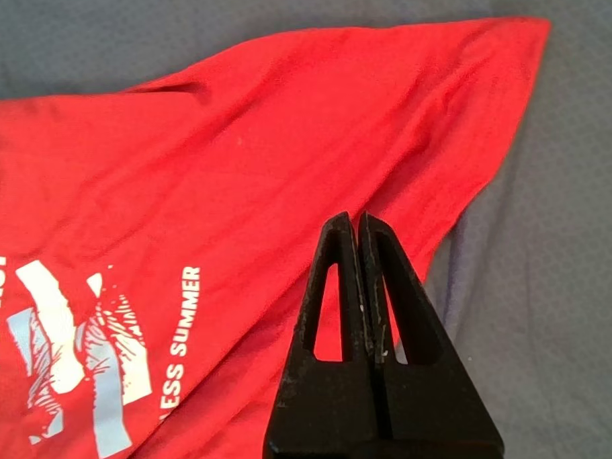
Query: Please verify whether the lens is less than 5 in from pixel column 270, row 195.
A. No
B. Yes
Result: A
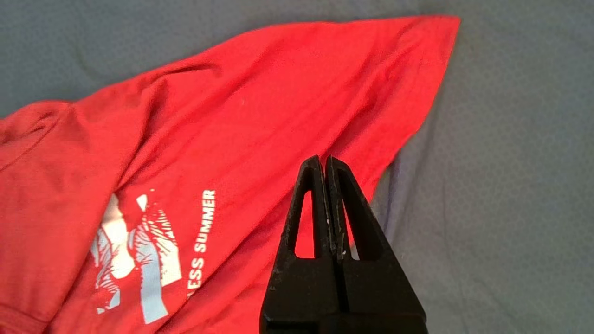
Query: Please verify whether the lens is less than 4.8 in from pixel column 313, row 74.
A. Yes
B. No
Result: B
